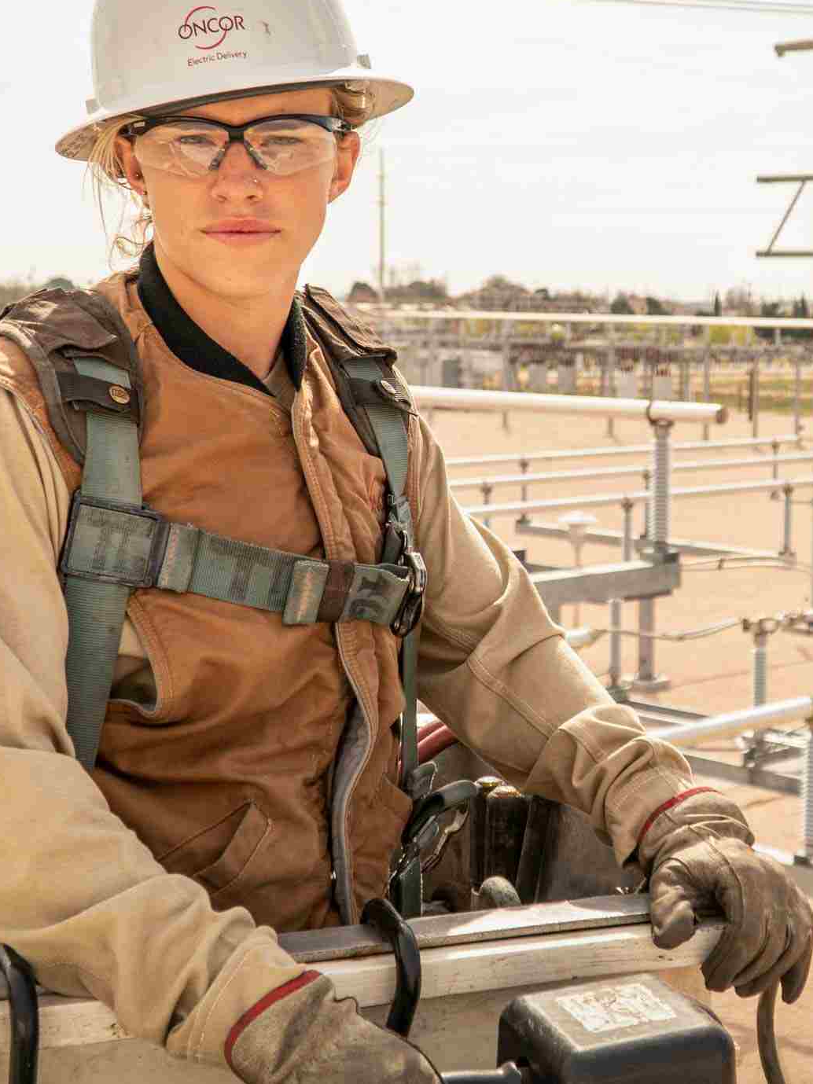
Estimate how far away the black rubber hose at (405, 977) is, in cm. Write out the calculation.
Endpoints: (376, 898), (407, 1036)
Real size ≈ 11.3 cm
Apparent size = √((407 - 376)² + (1036 - 898)²) = 141 px
Focal length ≈ 1670 px
Depth = focal length × real size / apparent size = 1670 × 11.3 / 141 = 133.8 cm
